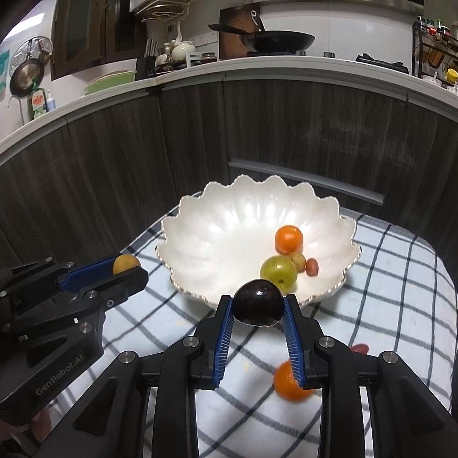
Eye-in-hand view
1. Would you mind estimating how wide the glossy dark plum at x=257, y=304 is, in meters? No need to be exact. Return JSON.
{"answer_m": 0.03}
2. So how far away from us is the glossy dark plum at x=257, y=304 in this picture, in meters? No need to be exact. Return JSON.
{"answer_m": 0.11}
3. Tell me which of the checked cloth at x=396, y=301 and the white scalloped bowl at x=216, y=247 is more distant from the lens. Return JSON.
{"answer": "white scalloped bowl"}
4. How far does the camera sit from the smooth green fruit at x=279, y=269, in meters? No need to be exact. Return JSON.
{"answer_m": 0.26}
